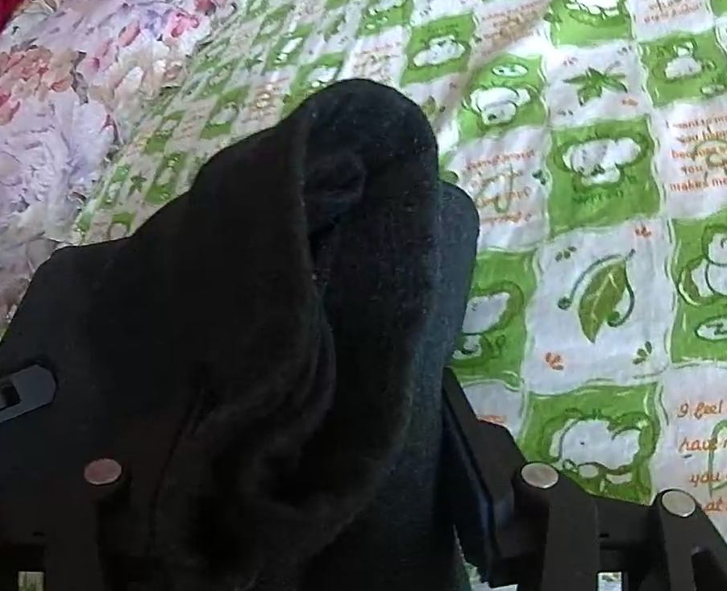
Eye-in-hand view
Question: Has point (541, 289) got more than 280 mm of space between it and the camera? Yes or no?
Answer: no

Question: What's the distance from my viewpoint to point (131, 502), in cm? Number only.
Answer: 7.2

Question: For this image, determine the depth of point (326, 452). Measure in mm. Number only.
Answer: 84

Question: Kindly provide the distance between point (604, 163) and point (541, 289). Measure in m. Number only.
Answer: 0.050

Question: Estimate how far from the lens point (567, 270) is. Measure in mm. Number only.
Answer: 143

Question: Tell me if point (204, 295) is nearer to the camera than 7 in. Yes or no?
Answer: yes

